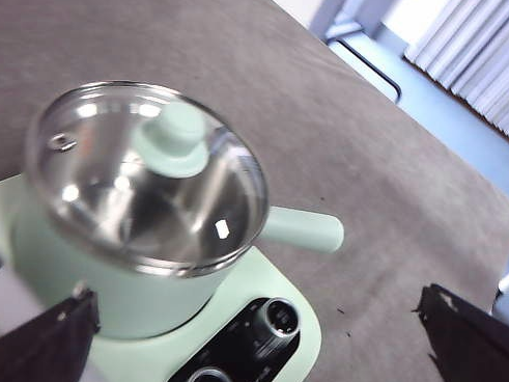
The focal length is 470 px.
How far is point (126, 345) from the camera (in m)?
0.31
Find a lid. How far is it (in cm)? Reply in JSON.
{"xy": [136, 169], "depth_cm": 28.6}
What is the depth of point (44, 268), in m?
0.29
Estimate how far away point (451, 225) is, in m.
0.69
